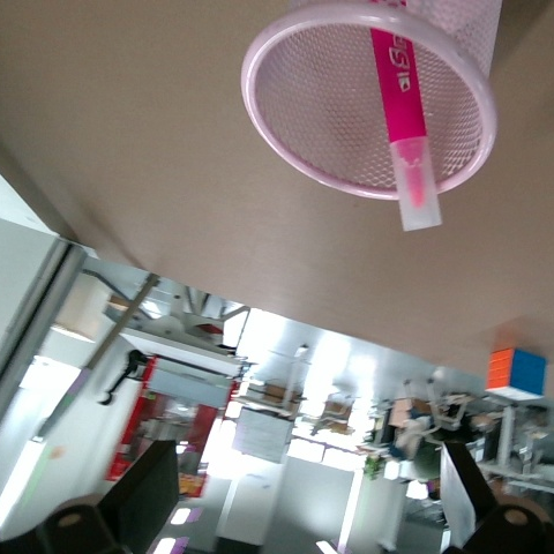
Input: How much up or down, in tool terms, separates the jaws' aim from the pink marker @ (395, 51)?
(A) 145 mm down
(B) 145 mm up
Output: (B)
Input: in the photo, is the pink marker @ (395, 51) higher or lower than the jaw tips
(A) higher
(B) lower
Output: (A)
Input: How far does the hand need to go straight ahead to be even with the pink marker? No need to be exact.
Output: 8 mm
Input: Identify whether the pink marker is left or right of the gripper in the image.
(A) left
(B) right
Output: (B)
